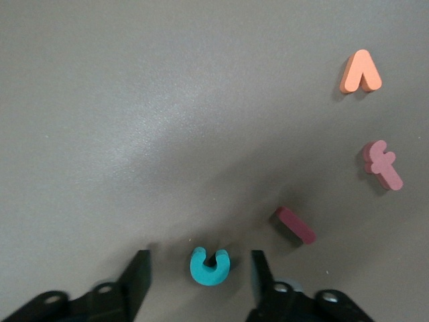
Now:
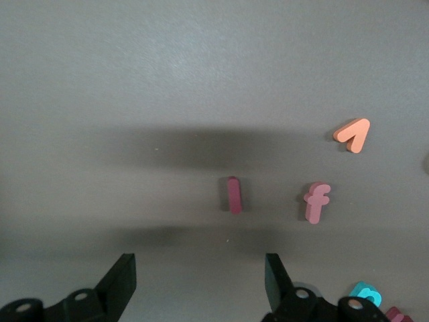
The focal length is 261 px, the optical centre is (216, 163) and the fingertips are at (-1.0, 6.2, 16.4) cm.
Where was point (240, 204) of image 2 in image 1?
[310, 229]
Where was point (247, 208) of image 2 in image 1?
[319, 225]
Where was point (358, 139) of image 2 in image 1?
[370, 74]
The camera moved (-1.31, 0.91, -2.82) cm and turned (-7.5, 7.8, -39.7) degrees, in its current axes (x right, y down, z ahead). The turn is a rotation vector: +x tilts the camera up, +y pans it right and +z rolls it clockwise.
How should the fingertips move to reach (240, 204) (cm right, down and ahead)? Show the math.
Same point in image 1: (310, 229)
Lens distortion: small
With the camera's turn undone = (310, 229) rotated by (7.5, -7.8, 39.7) degrees = (223, 225)
Parallax in y = 225 - 204 = 21 px
Pixels from centre = 225 - 163 = 62 px
Depth = (focal length * move down - pixels from centre * move ahead) / parallax = (261 * 0.91 - 62 * (-2.82)) / 21 = (237.51 - (-174.84)) / 21 = 412.35 / 21 = 19.6 cm
Right of the camera = (x - centre x) * depth / focal length = (240 - 216) * 19.6 / 261 = 1.8 cm
Down from the camera = (y - centre y) * depth / focal length = (204 - 163) * 19.6 / 261 = 3.1 cm
From the fingertips = (right, down, depth) - fingertips = (1.8, 3.1, 19.6) - (-1.0, 6.2, 16.4) = (2.8, -3.1, 3.2) cm
Between the fingers? no
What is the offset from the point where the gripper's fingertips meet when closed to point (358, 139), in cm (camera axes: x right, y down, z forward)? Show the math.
Same point in image 1: (370, 74)
Lens distortion: small
With the camera's turn undone = (370, 74) rotated by (7.5, -7.8, 39.7) degrees = (361, 149)
Parallax in y = 149 - 139 = 10 px
Pixels from centre = 149 - 163 = -14 px
Depth = (focal length * move down - pixels from centre * move ahead) / parallax = (261 * 0.91 - (-14) * (-2.82)) / 10 = (237.51 - 39.48) / 10 = 198.03 / 10 = 19.8 cm
Right of the camera = (x - centre x) * depth / focal length = (358 - 216) * 19.8 / 261 = 10.8 cm
Down from the camera = (y - centre y) * depth / focal length = (139 - 163) * 19.8 / 261 = -1.8 cm
From the fingertips = (right, down, depth) - fingertips = (10.8, -1.8, 19.8) - (-1.0, 6.2, 16.4) = (11.8, -8.0, 3.4) cm
Between the fingers? no
